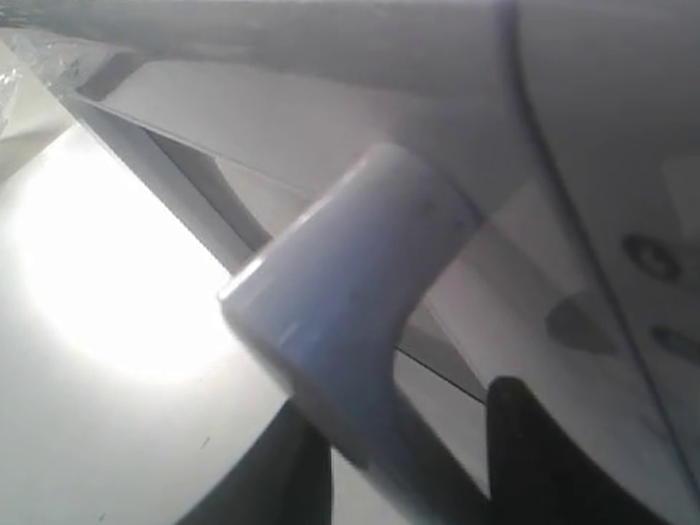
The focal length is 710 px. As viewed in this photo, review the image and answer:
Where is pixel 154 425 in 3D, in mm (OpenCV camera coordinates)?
(-118, 98, 437)

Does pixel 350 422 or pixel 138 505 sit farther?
pixel 138 505

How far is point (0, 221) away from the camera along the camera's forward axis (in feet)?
2.730

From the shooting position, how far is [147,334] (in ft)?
1.689

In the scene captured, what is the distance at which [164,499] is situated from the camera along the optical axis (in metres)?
0.385

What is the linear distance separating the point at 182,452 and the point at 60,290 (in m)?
0.289

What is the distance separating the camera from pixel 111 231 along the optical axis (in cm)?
67.5

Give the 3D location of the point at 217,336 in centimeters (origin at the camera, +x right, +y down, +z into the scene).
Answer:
(-8.7, 4.9, 47.1)

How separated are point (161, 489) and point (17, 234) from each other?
0.487 m

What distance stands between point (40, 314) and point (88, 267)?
0.056 meters

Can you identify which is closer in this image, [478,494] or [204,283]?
[478,494]

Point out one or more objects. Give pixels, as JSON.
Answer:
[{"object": "handle", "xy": [349, 303]}]

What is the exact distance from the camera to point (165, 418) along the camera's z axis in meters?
0.436

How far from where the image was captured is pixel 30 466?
46.7cm

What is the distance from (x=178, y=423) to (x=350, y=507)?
1.200 feet

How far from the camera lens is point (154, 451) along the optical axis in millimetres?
418

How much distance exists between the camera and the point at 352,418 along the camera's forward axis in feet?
0.291
